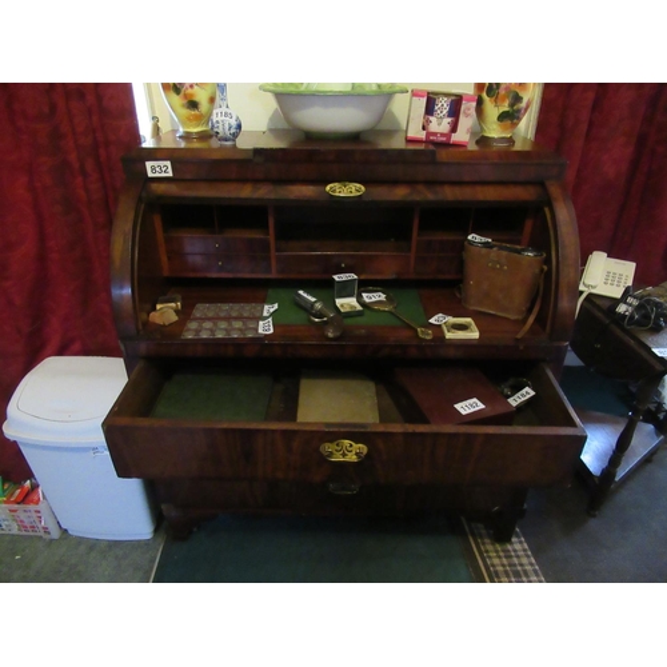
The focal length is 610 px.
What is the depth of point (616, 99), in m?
1.774
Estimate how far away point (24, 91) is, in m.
1.547
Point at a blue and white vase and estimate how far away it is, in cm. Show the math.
Position in the image: (224, 119)
Opposite edges: (219, 84), (228, 143)
Size in pixels = √((228 - 219)² + (143 - 84)²) = 60 px
Physical size ≈ 15.0 cm
Depth = focal length · physical size / size in pixels = 610 · 15.0 / 60 = 152.5 cm
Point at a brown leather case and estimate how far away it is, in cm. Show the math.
Position in the image: (499, 280)
Opposite edges: (463, 272), (536, 288)
Size in pixels = √((536 - 463)² + (288 - 272)²) = 75 px
Physical size ≈ 19.3 cm
Depth = focal length · physical size / size in pixels = 610 · 19.3 / 75 = 157.0 cm
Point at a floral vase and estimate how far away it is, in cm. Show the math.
Position in the image: (500, 111)
Opposite edges: (486, 144), (514, 84)
Size in pixels = √((514 - 486)² + (144 - 84)²) = 66 px
Physical size ≈ 17.0 cm
Depth = focal length · physical size / size in pixels = 610 · 17.0 / 66 = 157.1 cm
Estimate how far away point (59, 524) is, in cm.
193.9
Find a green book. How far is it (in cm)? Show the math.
Position in the image: (215, 396)
Opposite edges: (156, 402), (270, 394)
Size in pixels = √((270 - 156)² + (402 - 394)²) = 114 px
Physical size ≈ 30.4 cm
Depth = focal length · physical size / size in pixels = 610 · 30.4 / 114 = 162.7 cm
